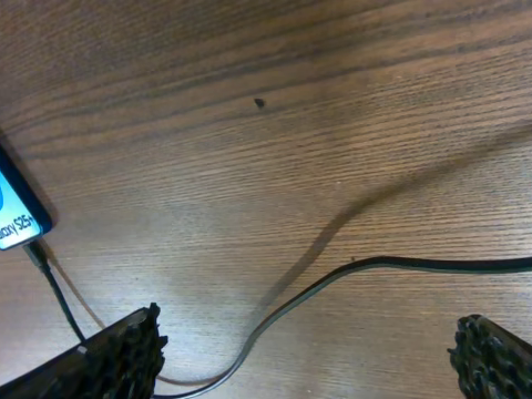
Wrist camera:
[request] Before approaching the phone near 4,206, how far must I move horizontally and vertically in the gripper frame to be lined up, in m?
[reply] It's 0.217 m left and 0.039 m down in the gripper's frame.
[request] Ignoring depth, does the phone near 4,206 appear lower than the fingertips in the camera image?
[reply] No.
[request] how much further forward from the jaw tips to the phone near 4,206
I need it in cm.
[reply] 15.3 cm ahead.
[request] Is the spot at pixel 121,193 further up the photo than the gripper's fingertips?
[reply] Yes.
